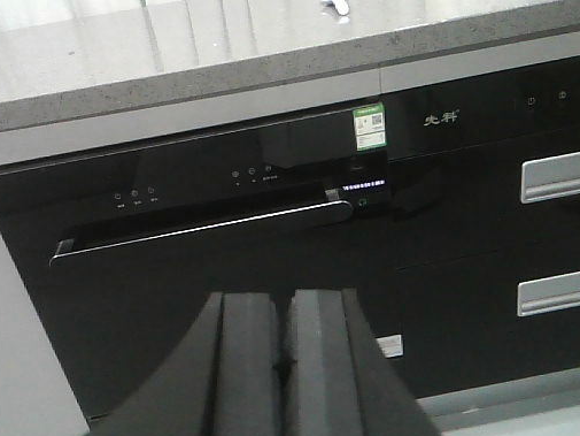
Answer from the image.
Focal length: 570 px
Checking: how far is the surface at x=322, y=335 from the surface at x=246, y=234, in millimeters? A rough figure will do. -> 754
Am I right that the surface at x=517, y=142 is closer to the camera than the surface at x=144, y=397, or not? -> no
What's the distance to the surface at x=171, y=113 from the camera position, in millimeters? A rough figure will do. -> 785
Report the depth value at the surface at x=246, y=234. Measure in millimeters. A rough figure will do. -> 848
